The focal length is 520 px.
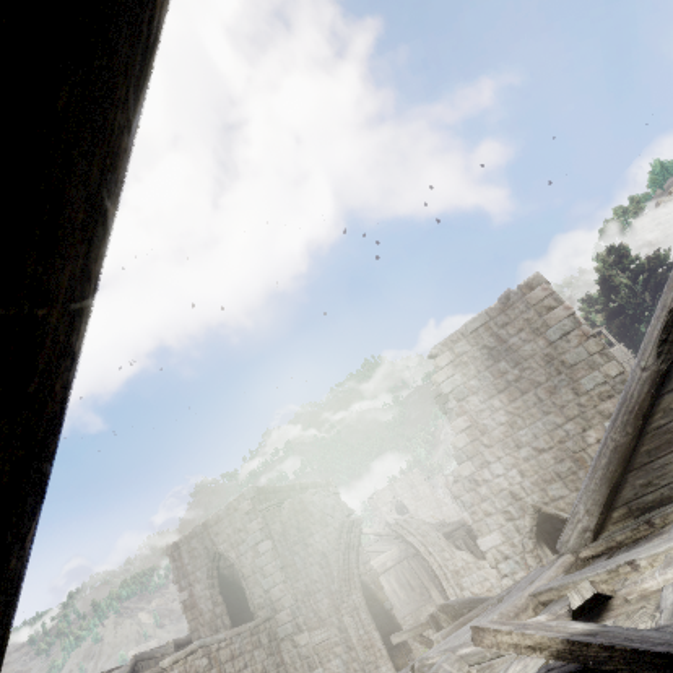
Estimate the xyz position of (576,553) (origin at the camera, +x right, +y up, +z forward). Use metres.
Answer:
(3.57, -3.31, 8.34)

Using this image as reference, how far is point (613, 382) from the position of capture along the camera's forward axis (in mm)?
15202

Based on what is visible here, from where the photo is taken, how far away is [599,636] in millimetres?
2376

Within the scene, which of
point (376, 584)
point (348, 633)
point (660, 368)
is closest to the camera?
point (660, 368)

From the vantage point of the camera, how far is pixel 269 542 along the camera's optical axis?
19.6m

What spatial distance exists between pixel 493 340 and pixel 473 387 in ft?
5.26

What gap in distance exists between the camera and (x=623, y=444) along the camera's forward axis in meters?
8.17

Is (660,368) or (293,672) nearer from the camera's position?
(660,368)

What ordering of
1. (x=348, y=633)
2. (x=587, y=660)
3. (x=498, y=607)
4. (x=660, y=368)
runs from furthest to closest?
1. (x=348, y=633)
2. (x=660, y=368)
3. (x=498, y=607)
4. (x=587, y=660)

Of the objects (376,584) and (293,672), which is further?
(376,584)

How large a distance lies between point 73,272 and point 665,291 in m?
9.07

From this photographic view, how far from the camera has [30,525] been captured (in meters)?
0.73

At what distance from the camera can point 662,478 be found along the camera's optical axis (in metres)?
8.09

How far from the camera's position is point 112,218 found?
689 mm

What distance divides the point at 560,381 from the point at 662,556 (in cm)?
1062

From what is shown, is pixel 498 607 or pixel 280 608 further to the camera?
pixel 280 608

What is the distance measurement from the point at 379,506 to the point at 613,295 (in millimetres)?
32774

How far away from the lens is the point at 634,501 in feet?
27.0

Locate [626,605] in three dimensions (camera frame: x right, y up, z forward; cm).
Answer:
(212, -201, 412)

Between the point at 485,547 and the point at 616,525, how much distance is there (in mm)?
8507

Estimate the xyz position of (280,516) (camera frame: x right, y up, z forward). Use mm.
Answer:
(-2310, -7061, 20123)

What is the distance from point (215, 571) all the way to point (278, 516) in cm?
401

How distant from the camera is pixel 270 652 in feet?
59.4
